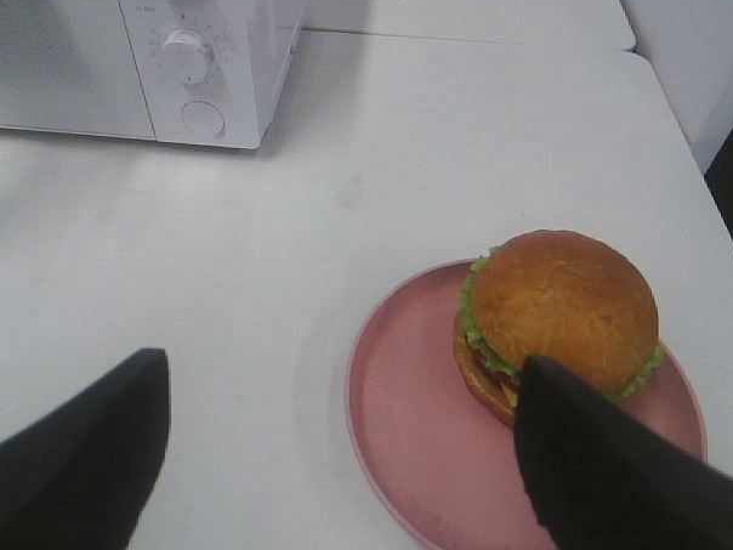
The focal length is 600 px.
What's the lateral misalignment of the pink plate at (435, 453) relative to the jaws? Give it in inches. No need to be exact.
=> Right: 2 inches
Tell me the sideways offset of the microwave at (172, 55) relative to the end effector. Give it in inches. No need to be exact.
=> Left: 5 inches
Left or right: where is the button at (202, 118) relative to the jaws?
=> Left
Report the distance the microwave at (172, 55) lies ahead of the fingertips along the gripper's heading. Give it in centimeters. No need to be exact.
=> Approx. 37 centimeters
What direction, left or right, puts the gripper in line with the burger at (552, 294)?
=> Right
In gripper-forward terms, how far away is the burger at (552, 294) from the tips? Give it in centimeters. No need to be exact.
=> Approx. 19 centimeters
